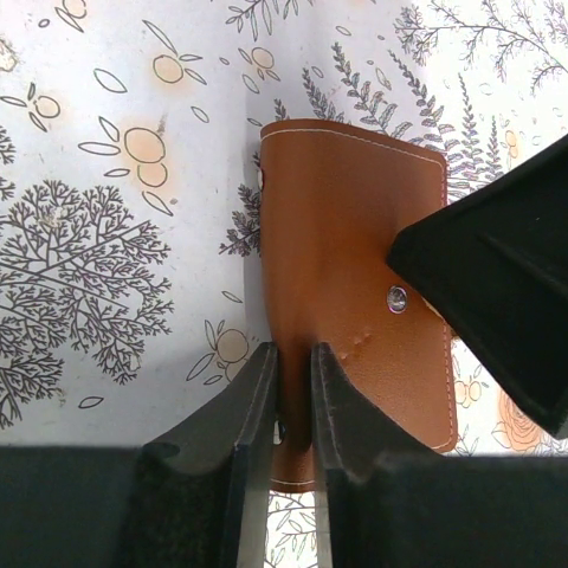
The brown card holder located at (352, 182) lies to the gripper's right.
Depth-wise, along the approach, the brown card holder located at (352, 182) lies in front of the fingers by 1.6 inches.
